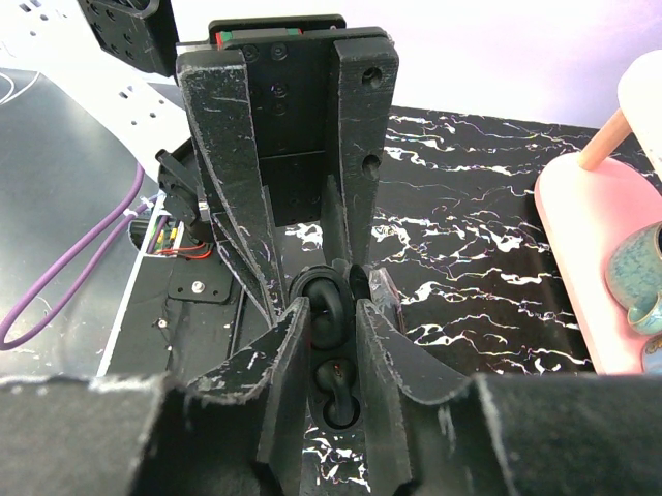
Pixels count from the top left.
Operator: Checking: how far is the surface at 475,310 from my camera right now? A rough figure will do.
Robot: About 19 in
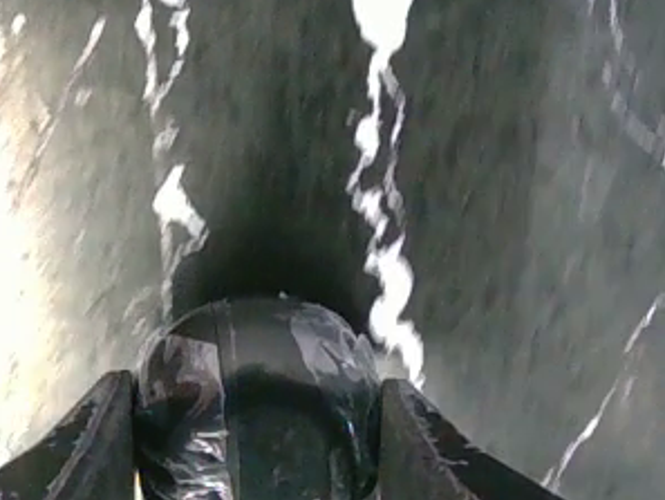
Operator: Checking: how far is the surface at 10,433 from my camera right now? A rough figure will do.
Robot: About 7 in
